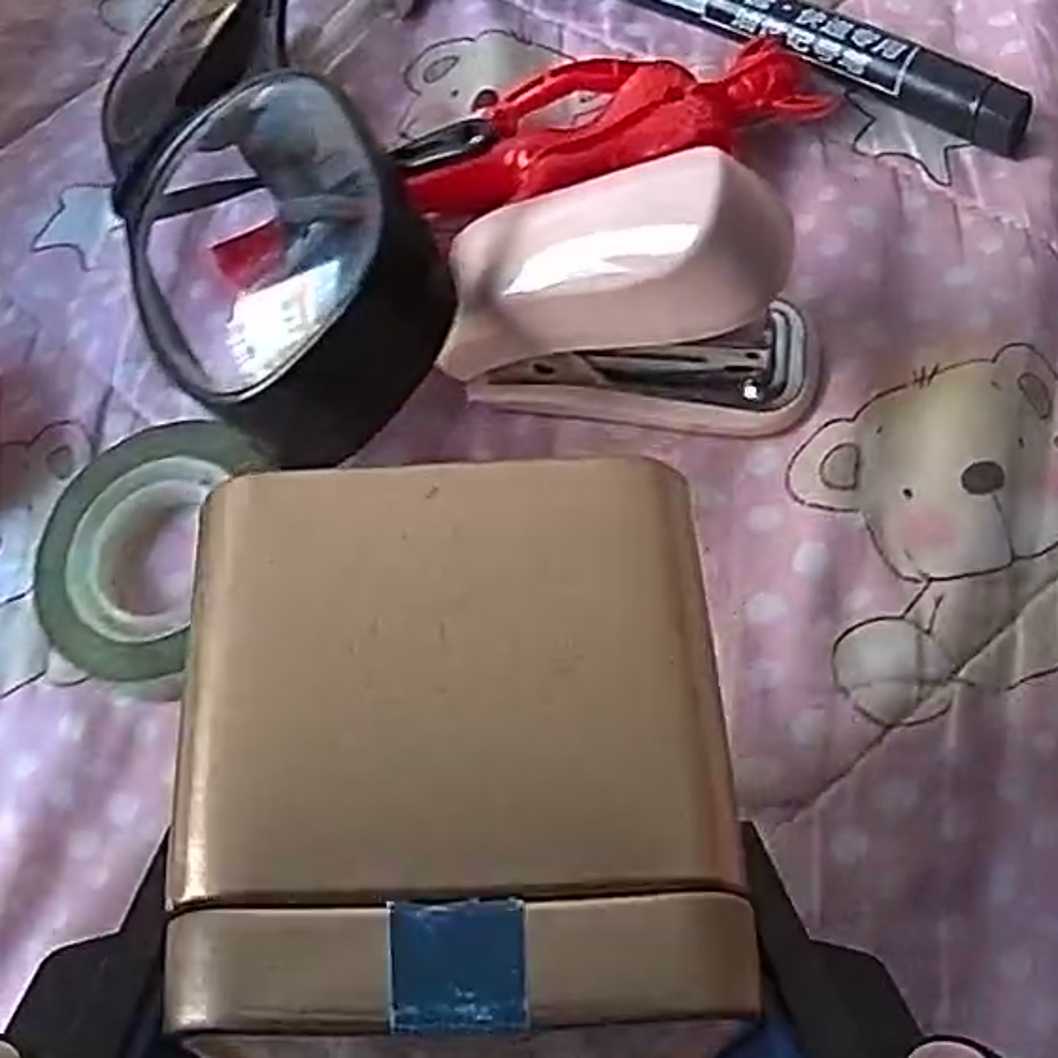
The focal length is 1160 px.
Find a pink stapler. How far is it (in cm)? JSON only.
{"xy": [625, 287], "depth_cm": 15.9}
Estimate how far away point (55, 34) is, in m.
0.28
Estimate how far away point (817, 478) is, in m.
0.17
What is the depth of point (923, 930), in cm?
14.2
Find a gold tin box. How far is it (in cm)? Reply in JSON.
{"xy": [451, 742], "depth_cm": 9.3}
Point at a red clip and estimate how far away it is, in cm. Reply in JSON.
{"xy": [615, 108], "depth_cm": 20.6}
